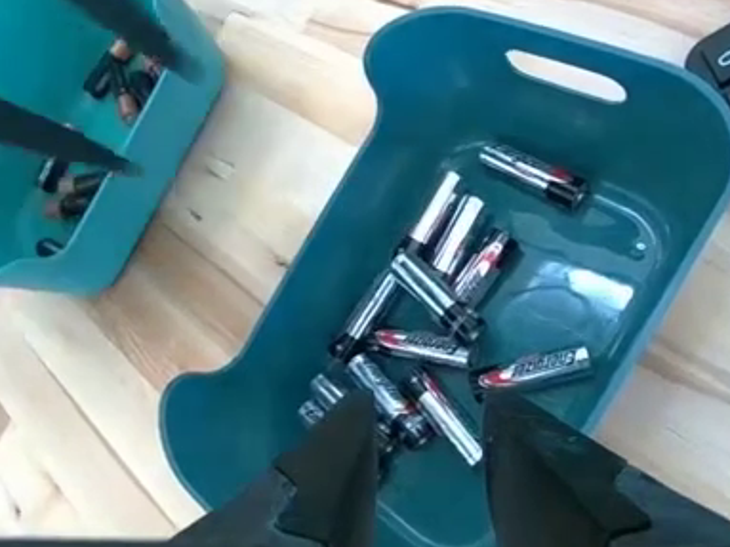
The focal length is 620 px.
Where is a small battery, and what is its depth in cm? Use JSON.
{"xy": [420, 345], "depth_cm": 27.2}
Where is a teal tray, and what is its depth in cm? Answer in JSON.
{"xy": [593, 279], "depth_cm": 25.5}
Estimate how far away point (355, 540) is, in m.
0.07
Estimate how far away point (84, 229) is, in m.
0.34
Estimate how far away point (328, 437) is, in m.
0.08
